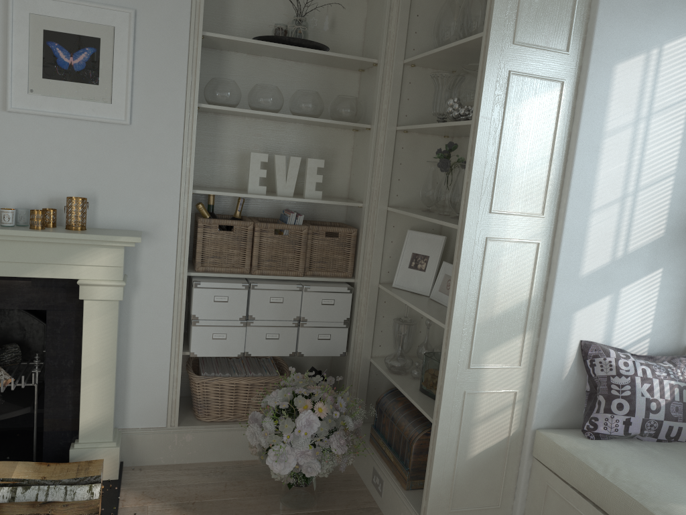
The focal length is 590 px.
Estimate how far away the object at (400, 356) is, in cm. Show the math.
Opposite edges: (398, 333), (398, 374)
Real span ≈ 20.7 cm
Span in the image = 374 - 333 = 41 px
Distance from the camera = focal length · real span / span in the image = 590 · 20.7 / 41 = 297.9 cm
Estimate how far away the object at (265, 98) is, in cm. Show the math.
Opposite edges: (247, 98), (283, 98)
Real span ≈ 18.2 cm
Span in the image = 283 - 247 = 36 px
Distance from the camera = focal length · real span / span in the image = 590 · 18.2 / 36 = 298.3 cm
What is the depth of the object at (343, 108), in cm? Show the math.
Opposite edges: (329, 108), (360, 108)
Real span ≈ 16.5 cm
Span in the image = 360 - 329 = 31 px
Distance from the camera = focal length · real span / span in the image = 590 · 16.5 / 31 = 314.0 cm
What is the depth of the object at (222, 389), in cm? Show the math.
Opposite edges: (224, 357), (224, 421)
Real span ≈ 34.4 cm
Span in the image = 421 - 357 = 64 px
Distance from the camera = focal length · real span / span in the image = 590 · 34.4 / 64 = 317.1 cm
